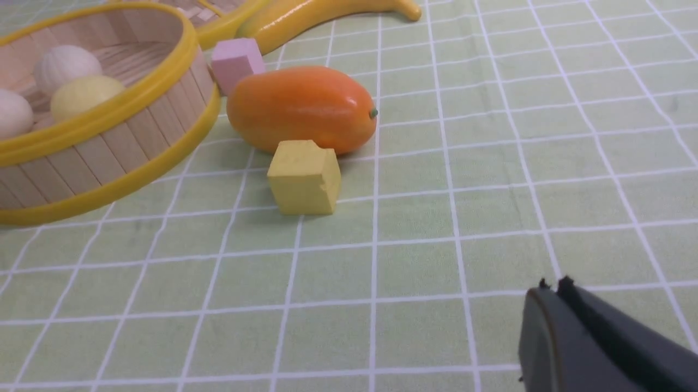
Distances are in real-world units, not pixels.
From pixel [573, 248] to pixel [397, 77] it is 8 in.
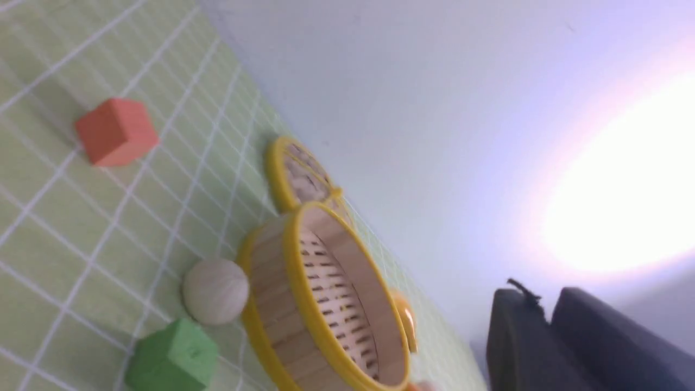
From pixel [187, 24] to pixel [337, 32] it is 8 in.
